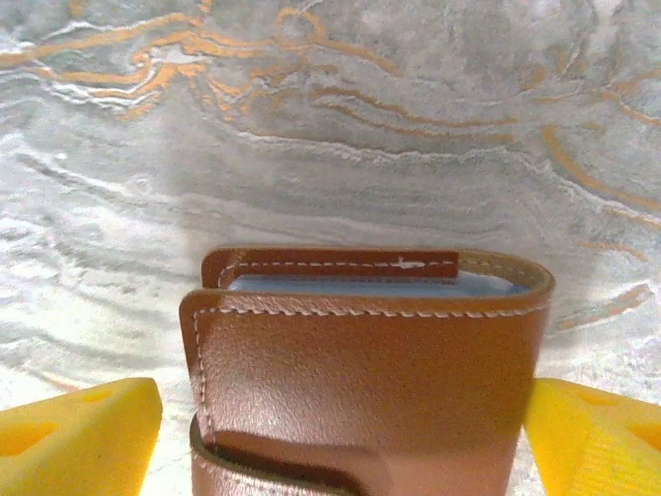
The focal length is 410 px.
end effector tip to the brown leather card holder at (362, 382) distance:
16 mm.
